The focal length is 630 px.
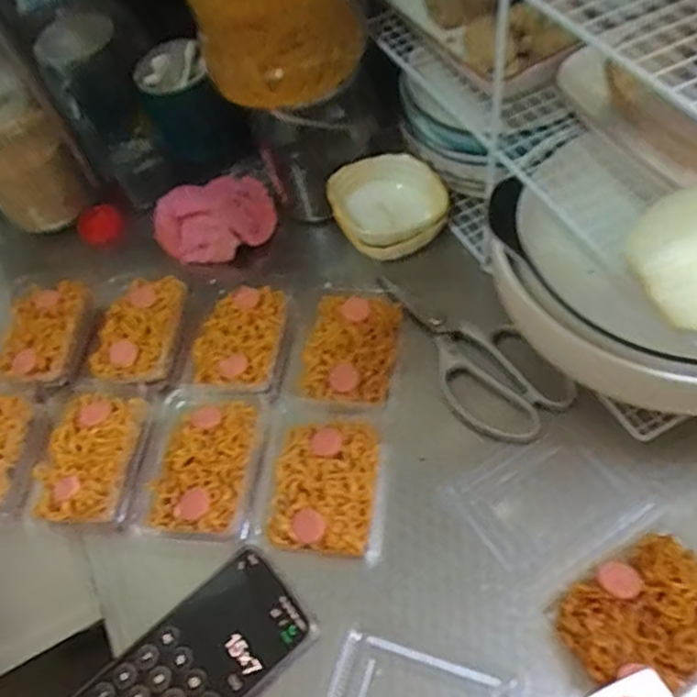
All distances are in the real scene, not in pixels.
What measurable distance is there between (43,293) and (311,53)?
0.32 meters

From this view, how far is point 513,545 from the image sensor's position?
42.4 cm

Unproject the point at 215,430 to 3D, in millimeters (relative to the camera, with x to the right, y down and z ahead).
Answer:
(-99, 61, 472)

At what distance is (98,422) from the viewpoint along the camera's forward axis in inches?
19.24

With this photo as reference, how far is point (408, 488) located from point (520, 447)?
0.281 feet

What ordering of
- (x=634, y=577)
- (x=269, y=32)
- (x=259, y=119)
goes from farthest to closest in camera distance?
(x=259, y=119) > (x=269, y=32) > (x=634, y=577)

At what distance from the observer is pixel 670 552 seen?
39.0cm

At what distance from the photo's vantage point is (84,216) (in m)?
0.65

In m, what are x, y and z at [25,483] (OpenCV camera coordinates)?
(-0.245, 0.103, 0.481)

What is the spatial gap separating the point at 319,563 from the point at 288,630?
4.6 centimetres

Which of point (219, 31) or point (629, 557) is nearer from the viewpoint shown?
point (629, 557)

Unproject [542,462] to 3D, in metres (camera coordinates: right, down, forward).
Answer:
(0.137, 0.081, 0.448)

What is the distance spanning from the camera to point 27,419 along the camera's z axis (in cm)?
51.6

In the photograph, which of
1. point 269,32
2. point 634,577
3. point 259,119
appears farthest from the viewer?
point 259,119

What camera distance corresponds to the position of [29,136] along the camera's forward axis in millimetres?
601

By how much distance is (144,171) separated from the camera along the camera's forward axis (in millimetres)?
645

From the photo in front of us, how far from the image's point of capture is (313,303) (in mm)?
532

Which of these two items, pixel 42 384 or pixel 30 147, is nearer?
pixel 42 384

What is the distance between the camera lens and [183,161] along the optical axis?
2.182 feet

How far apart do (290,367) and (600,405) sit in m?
0.23

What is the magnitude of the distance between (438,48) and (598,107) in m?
0.14

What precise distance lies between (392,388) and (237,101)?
0.26 meters

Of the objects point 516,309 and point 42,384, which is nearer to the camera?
point 516,309
